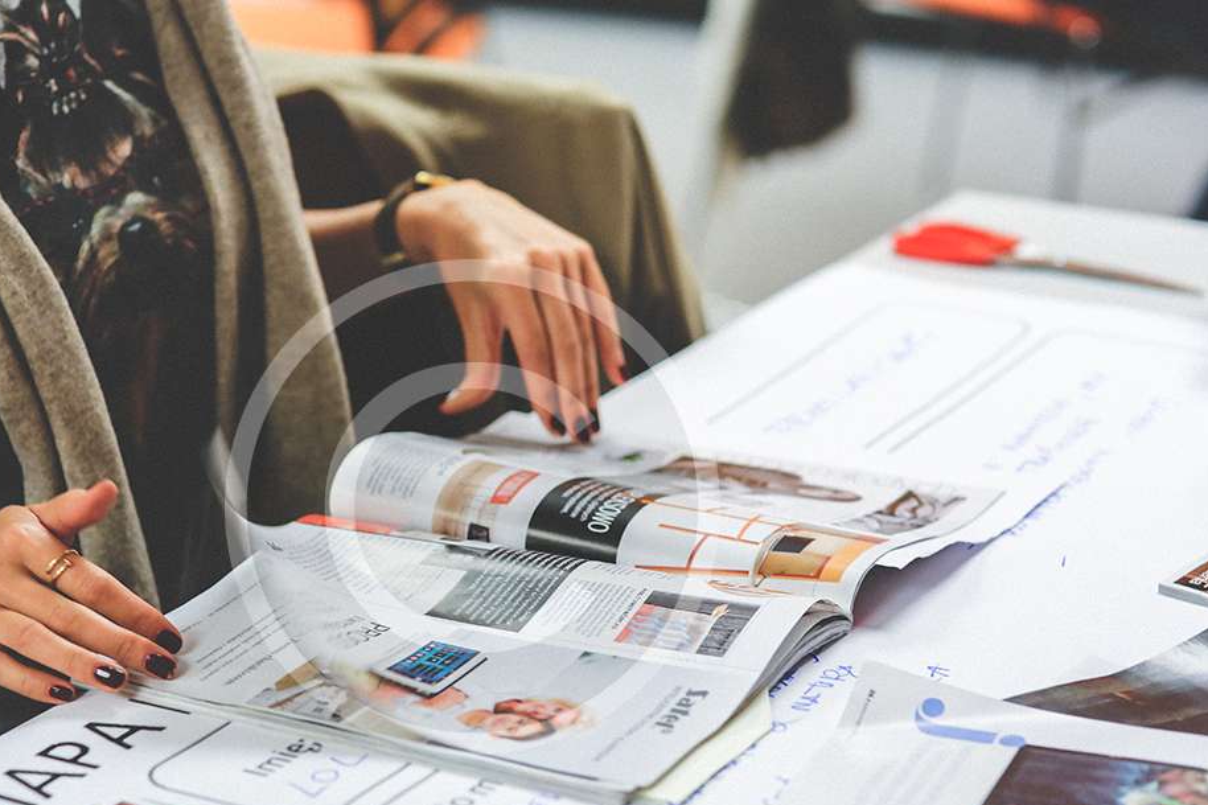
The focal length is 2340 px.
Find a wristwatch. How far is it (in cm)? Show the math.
Location: (391, 216)
Edge pixels: (379, 261), (424, 171)
Size in pixels = sqrt((424 - 379)^2 + (261 - 171)^2) = 101 px
True size: about 5.5 cm
Depth = focal length * true size / size in pixels = 2340 * 5.5 / 101 = 127.4 cm
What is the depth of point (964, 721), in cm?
86.4
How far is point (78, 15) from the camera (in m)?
1.134
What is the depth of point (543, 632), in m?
0.916
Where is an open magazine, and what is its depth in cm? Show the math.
Location: (553, 606)
Edge pixels: (146, 685), (990, 533)
Size in pixels = sqrt((990 - 146)^2 + (685 - 533)^2) = 858 px
True size: about 34.7 cm
Depth = focal length * true size / size in pixels = 2340 * 34.7 / 858 = 94.6 cm
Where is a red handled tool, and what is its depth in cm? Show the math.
Location: (1009, 255)
Edge pixels: (896, 234), (1200, 290)
Size in pixels = sqrt((1200 - 896)^2 + (290 - 234)^2) = 309 px
True size: about 18.3 cm
Depth = focal length * true size / size in pixels = 2340 * 18.3 / 309 = 138.6 cm
